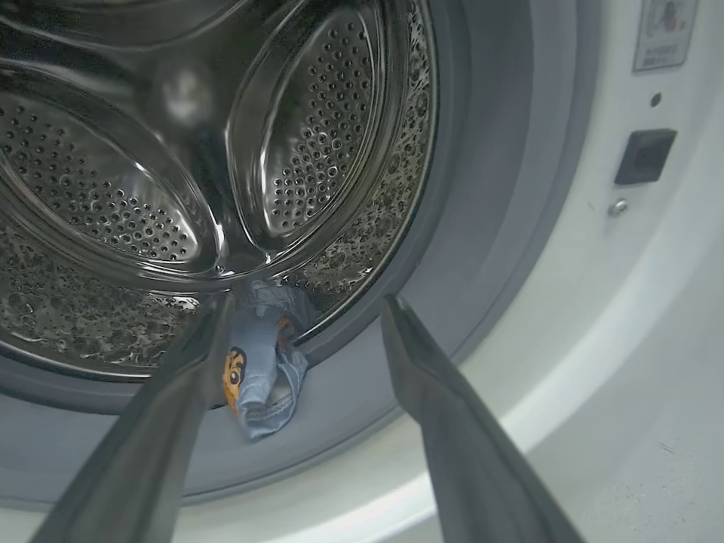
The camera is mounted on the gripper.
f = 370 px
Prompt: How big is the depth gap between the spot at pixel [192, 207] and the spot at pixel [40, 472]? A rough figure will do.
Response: 29 cm

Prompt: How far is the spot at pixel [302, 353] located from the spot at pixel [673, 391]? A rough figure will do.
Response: 23 cm

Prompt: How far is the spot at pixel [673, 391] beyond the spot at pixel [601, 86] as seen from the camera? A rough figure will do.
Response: 11 cm

